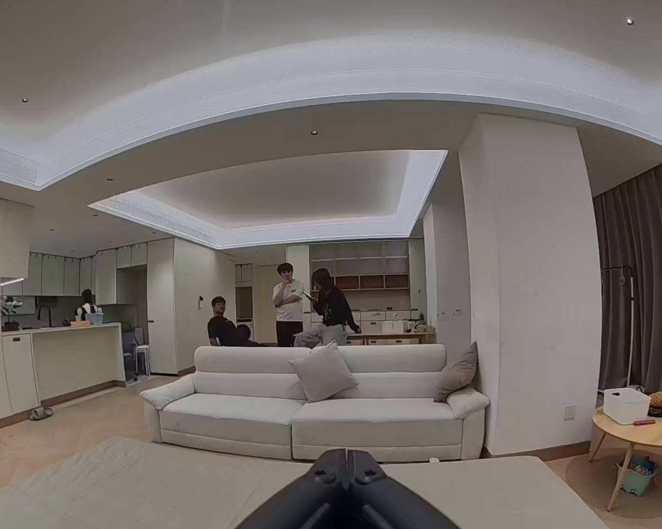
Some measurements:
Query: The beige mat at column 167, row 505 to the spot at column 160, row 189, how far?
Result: 3.90 m
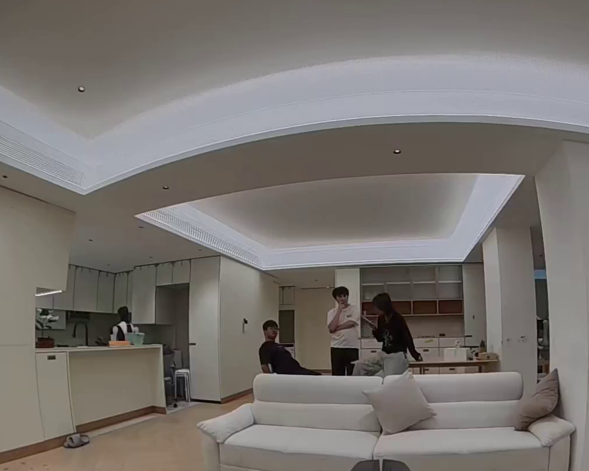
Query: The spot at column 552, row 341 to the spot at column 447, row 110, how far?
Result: 1.78 m
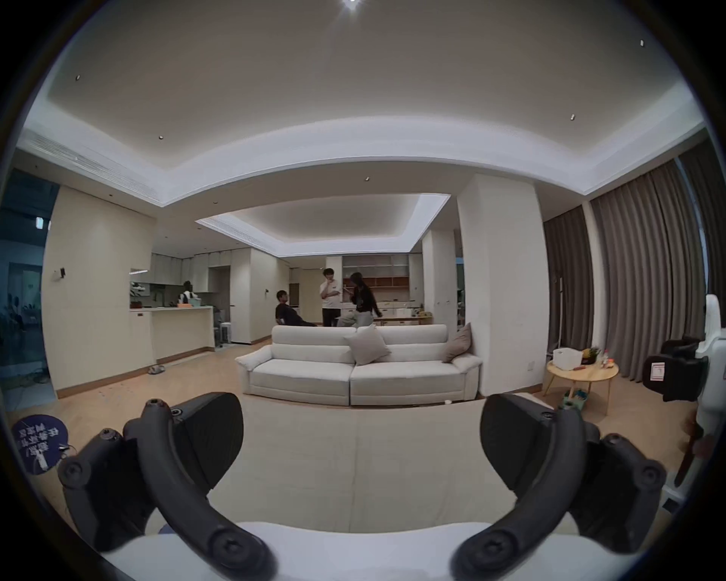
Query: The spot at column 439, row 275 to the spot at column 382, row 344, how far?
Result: 2.04 m
